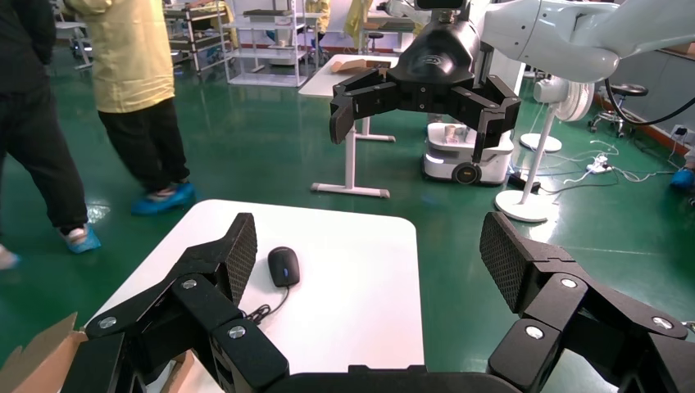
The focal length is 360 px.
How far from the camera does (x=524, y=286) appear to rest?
122 mm
